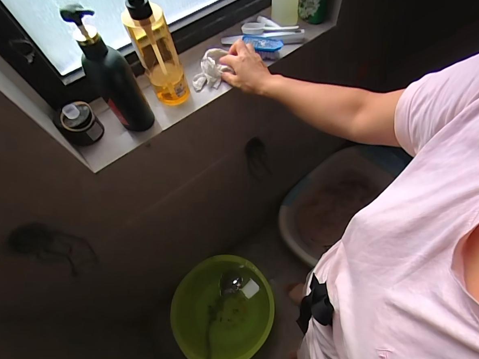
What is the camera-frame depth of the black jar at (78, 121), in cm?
48.8
